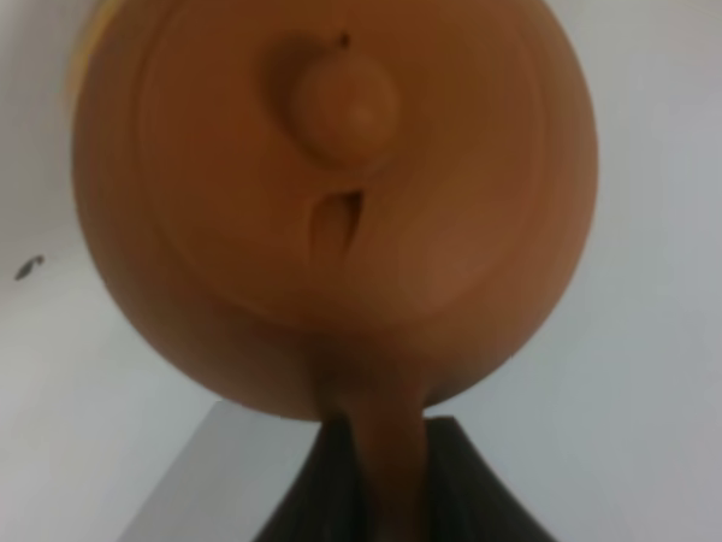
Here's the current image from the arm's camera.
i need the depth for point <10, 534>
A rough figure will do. 31 cm
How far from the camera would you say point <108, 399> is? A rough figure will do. 30 cm
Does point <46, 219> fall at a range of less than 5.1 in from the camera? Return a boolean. false
